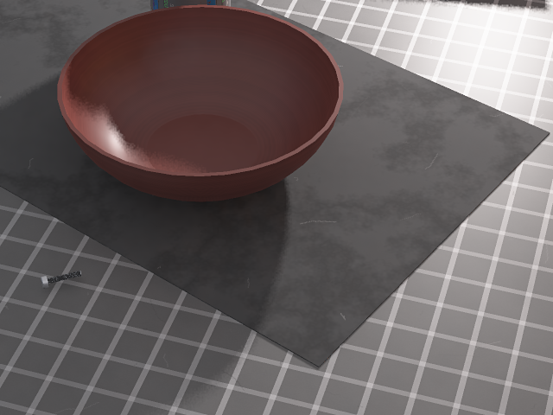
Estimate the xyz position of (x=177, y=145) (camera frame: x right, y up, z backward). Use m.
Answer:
(-0.069, 0.043, -0.976)

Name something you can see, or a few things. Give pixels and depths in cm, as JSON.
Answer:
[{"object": "bolt", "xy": [59, 278], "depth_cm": 87.5}]

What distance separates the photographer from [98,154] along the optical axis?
884mm

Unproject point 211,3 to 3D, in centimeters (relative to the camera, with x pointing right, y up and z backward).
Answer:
(-4.9, 15.3, -104.0)

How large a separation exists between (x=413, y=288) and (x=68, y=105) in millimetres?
263

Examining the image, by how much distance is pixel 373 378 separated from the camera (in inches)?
32.44

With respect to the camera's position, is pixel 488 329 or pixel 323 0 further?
pixel 323 0

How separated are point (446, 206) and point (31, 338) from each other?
0.956 ft

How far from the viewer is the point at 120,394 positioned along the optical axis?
0.811m

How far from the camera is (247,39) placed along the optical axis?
101.1 cm

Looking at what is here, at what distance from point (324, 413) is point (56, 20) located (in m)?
0.444

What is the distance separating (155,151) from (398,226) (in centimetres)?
18.0

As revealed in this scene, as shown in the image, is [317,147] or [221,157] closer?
[317,147]

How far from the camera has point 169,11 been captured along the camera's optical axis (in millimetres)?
1004

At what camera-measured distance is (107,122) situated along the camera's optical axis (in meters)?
0.974

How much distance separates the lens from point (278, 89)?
3.281ft

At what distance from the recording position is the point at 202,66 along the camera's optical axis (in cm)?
101.7

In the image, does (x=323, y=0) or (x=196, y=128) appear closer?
(x=196, y=128)
